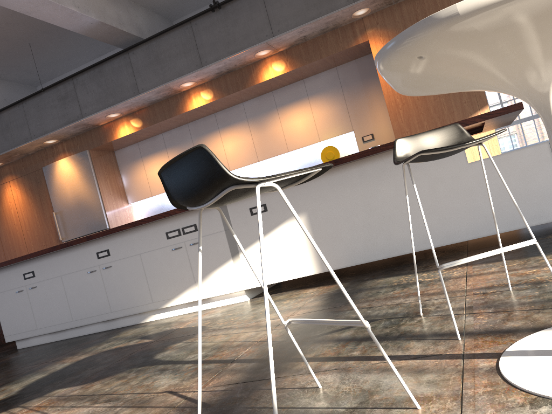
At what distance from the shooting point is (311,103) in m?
6.60

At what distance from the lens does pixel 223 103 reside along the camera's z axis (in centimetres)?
673

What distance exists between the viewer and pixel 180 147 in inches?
290

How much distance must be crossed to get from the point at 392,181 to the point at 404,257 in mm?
919

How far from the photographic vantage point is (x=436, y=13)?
103 cm

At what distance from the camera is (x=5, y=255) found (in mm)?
8089

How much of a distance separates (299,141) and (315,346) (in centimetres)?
480

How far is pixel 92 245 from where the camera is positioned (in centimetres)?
474

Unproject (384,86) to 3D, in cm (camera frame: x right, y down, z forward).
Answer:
(105, -156, 569)

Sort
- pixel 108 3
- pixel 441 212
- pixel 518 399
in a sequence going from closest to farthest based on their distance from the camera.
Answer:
1. pixel 518 399
2. pixel 441 212
3. pixel 108 3

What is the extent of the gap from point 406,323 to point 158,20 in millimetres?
6263

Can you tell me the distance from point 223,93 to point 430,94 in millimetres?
5211

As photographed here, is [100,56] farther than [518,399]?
Yes

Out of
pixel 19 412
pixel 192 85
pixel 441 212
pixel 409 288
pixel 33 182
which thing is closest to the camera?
pixel 19 412

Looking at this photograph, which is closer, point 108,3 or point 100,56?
point 108,3

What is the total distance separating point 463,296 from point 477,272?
1.74 ft

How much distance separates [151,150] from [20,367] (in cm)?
427

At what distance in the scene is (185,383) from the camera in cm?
217

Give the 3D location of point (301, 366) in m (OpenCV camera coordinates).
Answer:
(0.02, 0.61, 1.96)

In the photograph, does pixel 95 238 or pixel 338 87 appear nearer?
pixel 95 238

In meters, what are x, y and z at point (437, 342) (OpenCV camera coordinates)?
(0.54, 0.47, 1.81)

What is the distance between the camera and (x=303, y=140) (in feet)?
21.9

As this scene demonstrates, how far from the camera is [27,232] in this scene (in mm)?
7878
